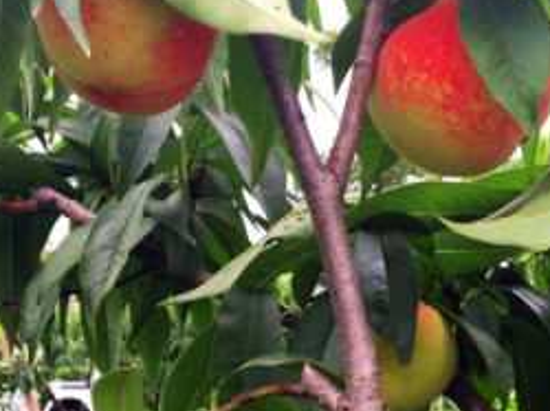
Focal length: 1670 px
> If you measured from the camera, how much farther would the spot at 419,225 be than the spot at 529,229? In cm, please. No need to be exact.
19 cm
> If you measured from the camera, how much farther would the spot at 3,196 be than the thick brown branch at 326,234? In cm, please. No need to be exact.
24 cm
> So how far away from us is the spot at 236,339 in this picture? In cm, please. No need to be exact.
87 cm
